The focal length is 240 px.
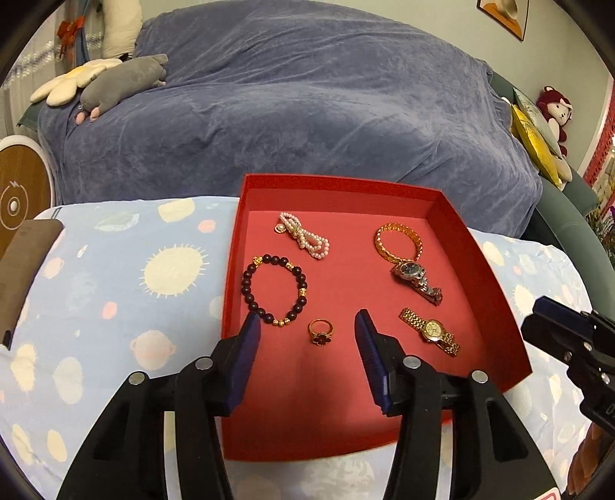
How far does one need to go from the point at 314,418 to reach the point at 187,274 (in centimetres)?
16.3

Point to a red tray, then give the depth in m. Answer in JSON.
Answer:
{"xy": [496, 285], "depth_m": 0.178}

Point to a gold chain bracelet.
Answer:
[398,242]

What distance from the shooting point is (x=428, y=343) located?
18.6 centimetres

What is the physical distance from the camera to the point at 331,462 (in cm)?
11.9

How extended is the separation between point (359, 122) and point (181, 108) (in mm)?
528

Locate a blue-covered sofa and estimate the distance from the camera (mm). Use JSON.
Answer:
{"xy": [308, 108], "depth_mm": 574}

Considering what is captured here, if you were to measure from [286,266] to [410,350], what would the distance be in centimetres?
13.4

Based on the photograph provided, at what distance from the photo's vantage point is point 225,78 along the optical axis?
71.6 cm

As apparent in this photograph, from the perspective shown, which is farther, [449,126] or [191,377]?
[449,126]

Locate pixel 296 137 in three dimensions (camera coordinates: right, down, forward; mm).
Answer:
(-33, -332, 594)

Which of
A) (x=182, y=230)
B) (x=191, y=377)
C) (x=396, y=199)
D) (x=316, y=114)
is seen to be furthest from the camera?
(x=316, y=114)

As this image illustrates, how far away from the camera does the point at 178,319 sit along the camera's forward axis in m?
0.172

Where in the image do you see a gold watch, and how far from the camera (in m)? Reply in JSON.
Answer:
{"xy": [432, 333], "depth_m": 0.184}

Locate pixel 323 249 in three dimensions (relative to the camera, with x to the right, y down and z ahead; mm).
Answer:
(14, -9, 226)

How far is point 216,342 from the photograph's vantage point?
167mm

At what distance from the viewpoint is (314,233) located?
25.3 cm

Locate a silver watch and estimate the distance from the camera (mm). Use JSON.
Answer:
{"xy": [417, 279], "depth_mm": 209}

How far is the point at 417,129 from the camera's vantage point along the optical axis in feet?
2.036

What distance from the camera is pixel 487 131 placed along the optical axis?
0.766 meters

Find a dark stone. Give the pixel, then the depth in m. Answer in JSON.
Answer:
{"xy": [321, 333], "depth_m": 0.181}

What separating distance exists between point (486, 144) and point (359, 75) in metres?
0.602

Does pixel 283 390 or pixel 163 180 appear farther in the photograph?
pixel 163 180
